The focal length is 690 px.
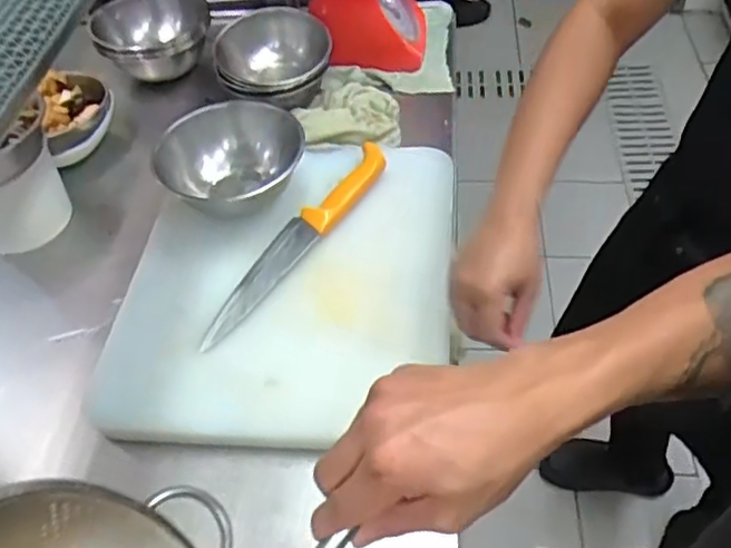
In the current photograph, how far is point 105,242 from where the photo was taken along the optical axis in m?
0.861

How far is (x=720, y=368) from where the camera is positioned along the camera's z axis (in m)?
0.366

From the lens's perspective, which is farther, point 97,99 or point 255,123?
point 97,99

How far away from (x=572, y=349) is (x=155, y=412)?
40.6 cm

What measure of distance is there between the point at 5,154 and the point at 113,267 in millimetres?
170

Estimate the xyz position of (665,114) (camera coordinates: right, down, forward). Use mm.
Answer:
(823, -438, 1892)

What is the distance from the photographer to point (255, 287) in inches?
28.32

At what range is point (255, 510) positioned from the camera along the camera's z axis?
604 millimetres

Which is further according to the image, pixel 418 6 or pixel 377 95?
pixel 418 6

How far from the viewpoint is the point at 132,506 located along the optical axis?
0.429 m

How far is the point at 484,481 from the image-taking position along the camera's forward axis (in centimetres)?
33.0

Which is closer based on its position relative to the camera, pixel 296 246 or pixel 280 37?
pixel 296 246

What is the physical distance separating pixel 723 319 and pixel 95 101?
83.3 centimetres

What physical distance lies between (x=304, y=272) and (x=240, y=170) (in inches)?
7.36

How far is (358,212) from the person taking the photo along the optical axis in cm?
77.0

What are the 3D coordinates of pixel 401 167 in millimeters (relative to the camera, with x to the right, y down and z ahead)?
(42, -124, 802)

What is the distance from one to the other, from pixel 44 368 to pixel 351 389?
1.126 ft

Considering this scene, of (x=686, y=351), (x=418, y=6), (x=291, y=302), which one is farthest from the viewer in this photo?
(x=418, y=6)

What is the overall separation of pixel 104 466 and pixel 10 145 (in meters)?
0.364

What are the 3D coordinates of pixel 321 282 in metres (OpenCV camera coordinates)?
(-0.046, 0.009, 0.727)

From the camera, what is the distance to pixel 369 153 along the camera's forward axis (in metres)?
0.815

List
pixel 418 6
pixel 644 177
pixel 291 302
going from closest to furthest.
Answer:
pixel 291 302 < pixel 418 6 < pixel 644 177

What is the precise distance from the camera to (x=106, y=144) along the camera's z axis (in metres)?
0.966
